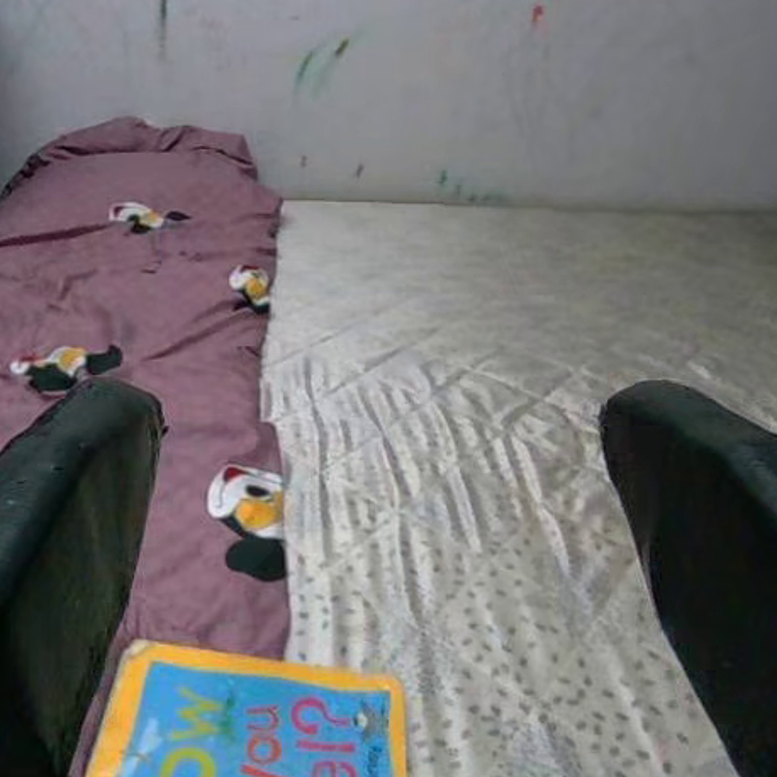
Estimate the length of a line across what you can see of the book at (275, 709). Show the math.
True span ≈ 18.7 cm
Endpoints: (107, 709), (404, 709)
Span in pixels = 404 - 107 = 297 px
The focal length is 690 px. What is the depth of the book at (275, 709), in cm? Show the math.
Depth = focal length * true span / span in pixels = 690 * 18.7 / 297 = 43.4 cm
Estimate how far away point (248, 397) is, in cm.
73.2
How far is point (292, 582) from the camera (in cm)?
54.6
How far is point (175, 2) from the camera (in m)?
1.24
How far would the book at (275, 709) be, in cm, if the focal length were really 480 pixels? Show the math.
Depth = focal length * true span / span in pixels = 480 * 18.7 / 297 = 30.2 cm
